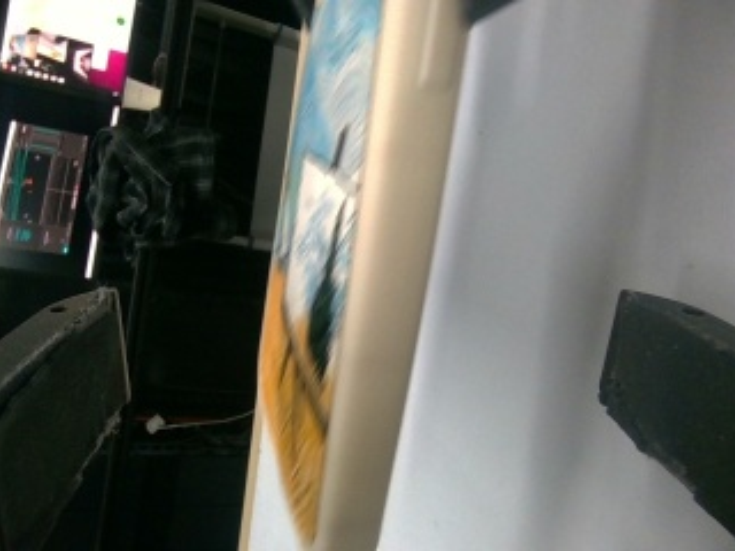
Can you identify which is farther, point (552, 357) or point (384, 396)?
point (552, 357)

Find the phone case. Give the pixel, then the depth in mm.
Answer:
(350, 285), 76 mm

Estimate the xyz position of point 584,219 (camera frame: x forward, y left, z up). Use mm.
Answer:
(168, -70, 18)

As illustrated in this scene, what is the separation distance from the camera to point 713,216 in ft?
0.444

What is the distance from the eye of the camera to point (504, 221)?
200mm

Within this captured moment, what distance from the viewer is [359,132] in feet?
0.244

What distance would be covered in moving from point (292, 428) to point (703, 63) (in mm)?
144

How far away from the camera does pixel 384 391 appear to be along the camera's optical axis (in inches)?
3.16

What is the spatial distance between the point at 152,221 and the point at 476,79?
921mm

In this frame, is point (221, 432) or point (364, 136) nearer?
point (364, 136)

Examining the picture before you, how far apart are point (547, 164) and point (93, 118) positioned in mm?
1639

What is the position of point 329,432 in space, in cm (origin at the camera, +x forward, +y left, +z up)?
(8.3, 0.7, -2.6)

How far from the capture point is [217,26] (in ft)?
5.646

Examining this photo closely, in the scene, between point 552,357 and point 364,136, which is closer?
point 364,136

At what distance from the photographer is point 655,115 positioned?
152 mm

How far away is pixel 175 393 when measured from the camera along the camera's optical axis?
136.6 centimetres

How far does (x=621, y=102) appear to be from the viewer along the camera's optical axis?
16.2 centimetres

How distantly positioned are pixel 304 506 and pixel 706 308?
0.111 metres
